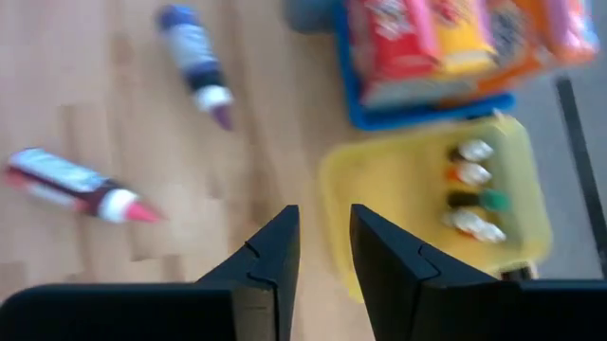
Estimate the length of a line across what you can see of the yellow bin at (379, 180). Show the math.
Real size ≈ 19.2 cm
Opposite edges: (325, 226), (539, 184)
Size in the image = √((539 − 325)² + (226 − 184)²) = 218 px
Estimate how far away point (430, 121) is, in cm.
27.1
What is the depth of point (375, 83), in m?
0.22
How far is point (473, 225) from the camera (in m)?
0.28
